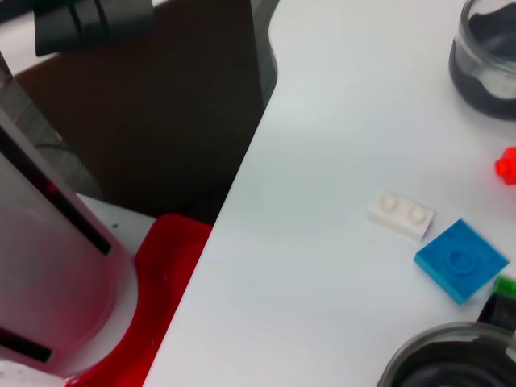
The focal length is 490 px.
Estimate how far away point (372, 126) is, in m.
0.307
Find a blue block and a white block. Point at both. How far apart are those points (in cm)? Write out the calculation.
Blue block: at (461, 260), depth ≈ 25.3 cm
White block: at (401, 214), depth ≈ 27.2 cm
Difference across the image ≈ 3.4 cm
Depth difference = 27.2 - 25.3 = 1.9 cm
Total distance = √(difference across the image² + depth difference²) = √(3.4² + 1.9²) = 3.9 cm
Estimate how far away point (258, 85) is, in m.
1.026
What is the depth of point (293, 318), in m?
0.254
